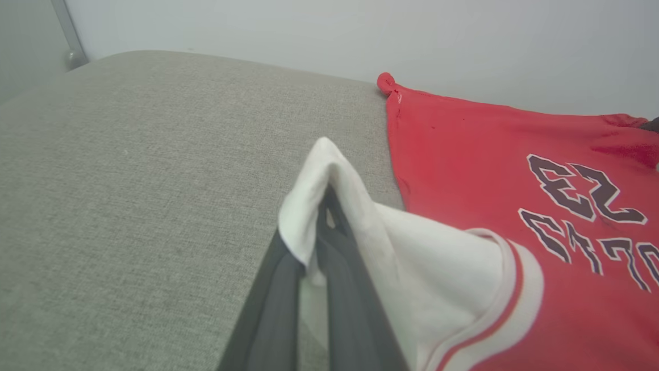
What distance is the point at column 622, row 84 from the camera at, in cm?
51.8
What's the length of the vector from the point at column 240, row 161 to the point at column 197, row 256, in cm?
8.4
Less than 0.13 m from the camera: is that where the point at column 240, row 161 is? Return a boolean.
False
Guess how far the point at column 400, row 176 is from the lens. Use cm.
23.1
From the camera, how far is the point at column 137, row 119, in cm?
24.7
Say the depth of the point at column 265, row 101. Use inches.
11.8
